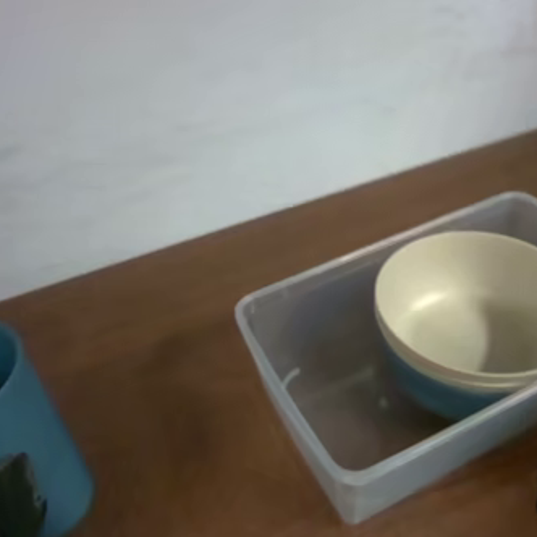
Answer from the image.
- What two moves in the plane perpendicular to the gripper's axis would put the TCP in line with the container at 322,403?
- 26mm to the right / 229mm down
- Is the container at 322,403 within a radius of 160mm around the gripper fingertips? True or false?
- false
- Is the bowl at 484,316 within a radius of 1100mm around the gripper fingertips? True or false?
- true
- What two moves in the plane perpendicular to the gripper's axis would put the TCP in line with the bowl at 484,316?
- 180mm to the right / 167mm down
